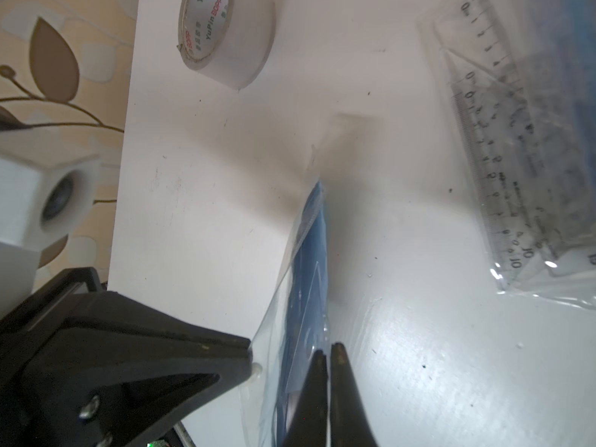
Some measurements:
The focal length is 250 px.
How far off is the point at (371, 204) from whoever took this picture in mm? Just the number.
=> 179
The point at (472, 58) to the point at (371, 204), how far in mm? Just the number.
=> 100
At what distance from the camera does the point at (487, 422) appear in mm? Just the number.
=> 140
Measure the straight-line distance from the point at (172, 62) to the point at (487, 422). Answer in mm. Just the number.
=> 495
what depth is the point at (459, 139) at
Answer in mm. Just the number.
=> 141
Which one is less deep in the scene, the point at (172, 62) or the point at (273, 212)?
=> point at (273, 212)
Depth reading at the point at (572, 391) in mm? Just the number.
=> 116
